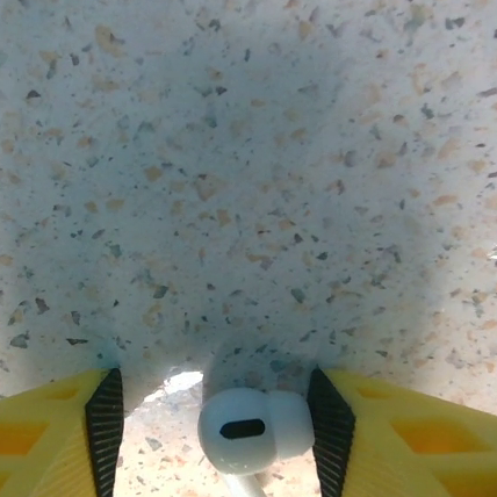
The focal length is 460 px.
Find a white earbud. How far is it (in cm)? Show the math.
Location: (253, 430)
Edge pixels: (213, 464), (303, 400)
Span in pixels = √((303 − 213)² + (464 − 400)²) = 110 px
Physical span ≈ 2.1 cm
Distance from the camera = focal length × physical span ÷ span in pixels = 460 × 2.1 ÷ 110 = 8.8 cm
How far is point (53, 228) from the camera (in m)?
0.085
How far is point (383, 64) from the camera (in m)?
0.074
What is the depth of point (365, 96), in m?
0.076
